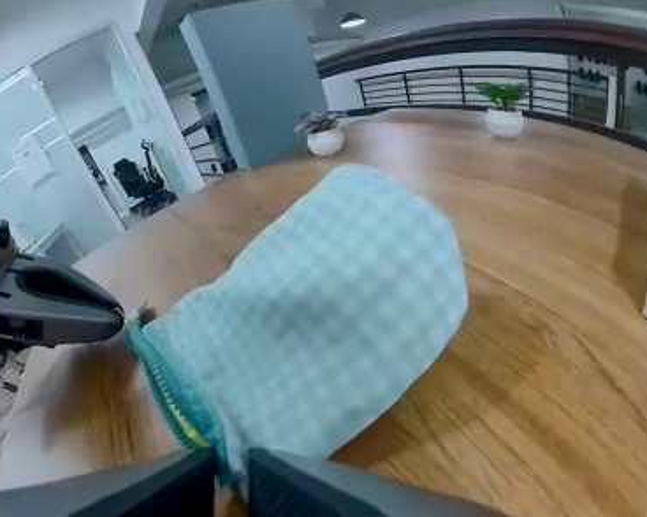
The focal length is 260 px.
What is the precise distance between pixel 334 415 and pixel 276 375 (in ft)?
0.103

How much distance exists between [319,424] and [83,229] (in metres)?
3.125

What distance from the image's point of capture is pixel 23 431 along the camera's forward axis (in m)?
0.090

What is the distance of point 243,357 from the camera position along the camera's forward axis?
11.9cm

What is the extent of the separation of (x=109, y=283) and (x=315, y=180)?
31.4 cm

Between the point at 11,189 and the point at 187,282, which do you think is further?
the point at 11,189

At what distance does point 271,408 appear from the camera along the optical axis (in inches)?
4.06

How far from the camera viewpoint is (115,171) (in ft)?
12.979

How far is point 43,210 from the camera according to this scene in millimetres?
1687

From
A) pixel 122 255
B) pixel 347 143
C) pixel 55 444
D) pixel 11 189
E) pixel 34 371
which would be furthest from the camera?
pixel 11 189

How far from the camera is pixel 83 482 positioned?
0.037m

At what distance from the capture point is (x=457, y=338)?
0.444ft

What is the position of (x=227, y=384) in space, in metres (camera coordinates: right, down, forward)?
(-0.044, 0.061, 0.112)

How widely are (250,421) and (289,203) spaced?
0.269m

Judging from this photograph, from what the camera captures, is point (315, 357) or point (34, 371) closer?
point (315, 357)

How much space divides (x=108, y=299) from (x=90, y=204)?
2.915 meters

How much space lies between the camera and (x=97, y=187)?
6.815ft

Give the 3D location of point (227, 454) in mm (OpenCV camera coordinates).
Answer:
(-36, 82, 86)

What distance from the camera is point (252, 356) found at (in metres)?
0.118

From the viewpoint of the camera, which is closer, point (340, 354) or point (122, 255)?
point (340, 354)

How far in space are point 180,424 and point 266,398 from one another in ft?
0.160

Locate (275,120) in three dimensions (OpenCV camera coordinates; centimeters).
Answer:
(-8.6, -28.9, 54.0)

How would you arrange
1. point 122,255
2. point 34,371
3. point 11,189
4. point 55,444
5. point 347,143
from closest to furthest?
point 55,444 → point 34,371 → point 122,255 → point 347,143 → point 11,189
